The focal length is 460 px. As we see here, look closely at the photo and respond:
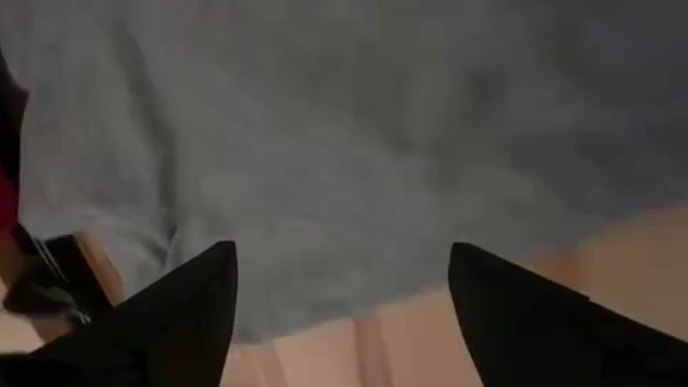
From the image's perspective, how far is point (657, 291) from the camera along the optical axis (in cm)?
12.6

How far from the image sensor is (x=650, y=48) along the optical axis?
9.9cm

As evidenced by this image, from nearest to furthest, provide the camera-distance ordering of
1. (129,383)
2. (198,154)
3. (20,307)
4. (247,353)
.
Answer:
1. (129,383)
2. (198,154)
3. (247,353)
4. (20,307)

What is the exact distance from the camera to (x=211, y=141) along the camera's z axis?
185mm

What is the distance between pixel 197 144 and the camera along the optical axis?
190 millimetres

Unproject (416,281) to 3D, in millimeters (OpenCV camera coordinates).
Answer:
(26, 32, 169)

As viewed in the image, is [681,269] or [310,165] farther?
[310,165]

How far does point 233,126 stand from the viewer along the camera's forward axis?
0.173 meters

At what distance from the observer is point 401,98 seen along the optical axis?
0.132 meters

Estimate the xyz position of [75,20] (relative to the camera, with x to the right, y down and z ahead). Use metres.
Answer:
(-0.116, -0.075, 0.187)

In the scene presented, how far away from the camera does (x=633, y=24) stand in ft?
0.321

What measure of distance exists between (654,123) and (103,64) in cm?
20.0

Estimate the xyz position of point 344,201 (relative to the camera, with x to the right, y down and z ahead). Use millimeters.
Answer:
(0, 3, 165)

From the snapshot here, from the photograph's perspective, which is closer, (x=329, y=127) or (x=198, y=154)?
(x=329, y=127)

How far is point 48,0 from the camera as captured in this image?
7.44 inches

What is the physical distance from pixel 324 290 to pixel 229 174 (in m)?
0.064

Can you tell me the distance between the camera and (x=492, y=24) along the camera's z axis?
0.111 metres

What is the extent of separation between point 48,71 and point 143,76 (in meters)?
0.075

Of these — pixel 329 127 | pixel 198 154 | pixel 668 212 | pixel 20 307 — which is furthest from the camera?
pixel 20 307

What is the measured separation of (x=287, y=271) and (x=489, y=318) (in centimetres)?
12.7

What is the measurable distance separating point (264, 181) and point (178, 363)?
0.387ft
